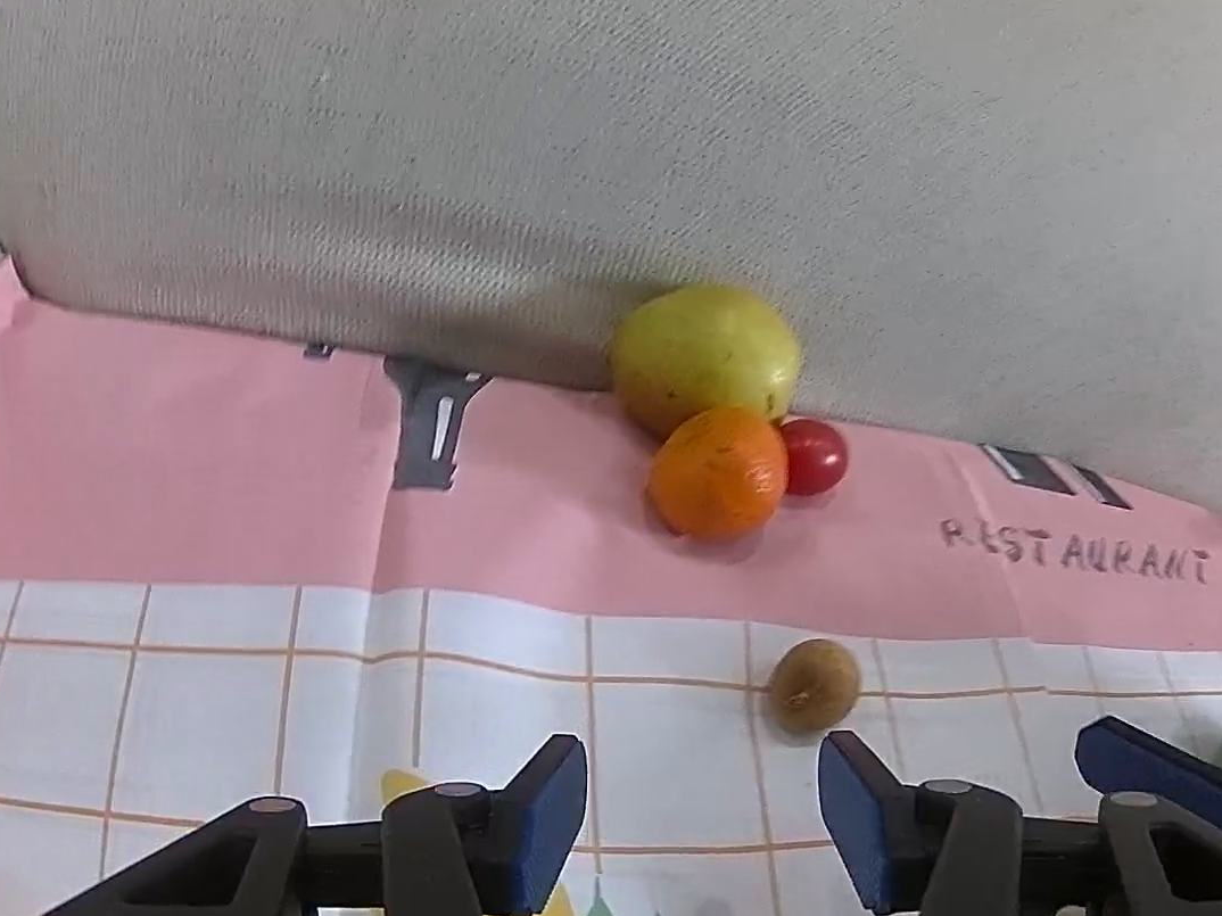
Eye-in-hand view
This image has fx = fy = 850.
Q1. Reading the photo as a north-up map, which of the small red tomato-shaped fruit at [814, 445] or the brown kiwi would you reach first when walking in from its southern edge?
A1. the brown kiwi

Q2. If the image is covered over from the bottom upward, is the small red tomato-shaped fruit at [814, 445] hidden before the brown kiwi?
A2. no

